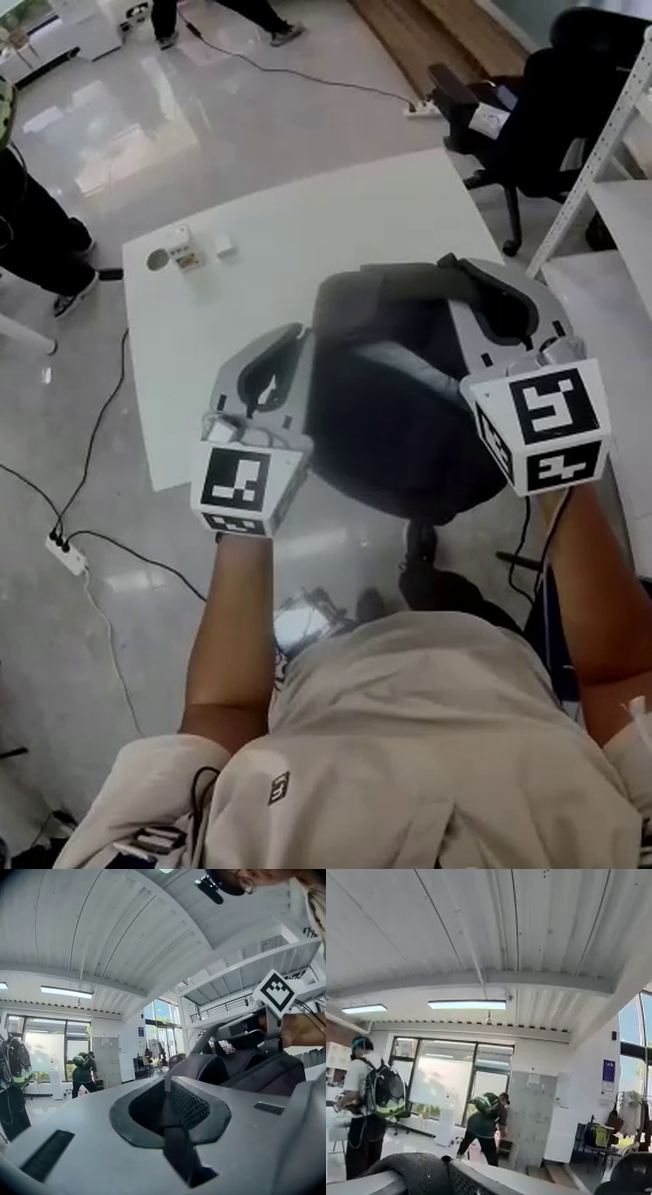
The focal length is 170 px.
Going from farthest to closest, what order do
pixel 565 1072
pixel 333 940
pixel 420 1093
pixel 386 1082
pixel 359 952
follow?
1. pixel 420 1093
2. pixel 565 1072
3. pixel 359 952
4. pixel 333 940
5. pixel 386 1082

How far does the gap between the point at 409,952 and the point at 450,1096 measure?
116.96 inches

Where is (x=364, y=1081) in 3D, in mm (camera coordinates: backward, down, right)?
(-1127, 366, -1002)

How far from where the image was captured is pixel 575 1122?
118.05 inches

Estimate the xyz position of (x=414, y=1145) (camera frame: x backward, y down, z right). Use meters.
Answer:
(-2.826, 2.311, -1.492)

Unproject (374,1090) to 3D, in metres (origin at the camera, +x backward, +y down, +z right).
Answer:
(-1.120, 0.439, -0.899)

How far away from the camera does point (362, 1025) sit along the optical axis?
4.314m

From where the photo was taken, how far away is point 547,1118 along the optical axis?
10.052 feet

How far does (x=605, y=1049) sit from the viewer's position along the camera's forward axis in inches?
147.86

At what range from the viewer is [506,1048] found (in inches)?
170.19

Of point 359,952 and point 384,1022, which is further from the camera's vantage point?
point 384,1022

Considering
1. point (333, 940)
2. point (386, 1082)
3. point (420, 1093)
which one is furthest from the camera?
point (420, 1093)

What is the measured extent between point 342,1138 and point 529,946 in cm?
273.4

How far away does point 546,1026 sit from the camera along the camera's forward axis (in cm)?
391.8

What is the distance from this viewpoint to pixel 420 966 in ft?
7.795

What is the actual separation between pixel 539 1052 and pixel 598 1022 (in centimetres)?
148.4

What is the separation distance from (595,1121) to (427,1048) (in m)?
4.376

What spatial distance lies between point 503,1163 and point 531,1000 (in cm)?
304.2

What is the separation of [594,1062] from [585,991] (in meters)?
2.168

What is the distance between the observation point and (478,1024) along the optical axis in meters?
4.250

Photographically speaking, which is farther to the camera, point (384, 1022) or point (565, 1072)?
point (384, 1022)

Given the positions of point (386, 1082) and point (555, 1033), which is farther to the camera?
point (555, 1033)

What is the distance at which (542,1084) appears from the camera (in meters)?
3.328
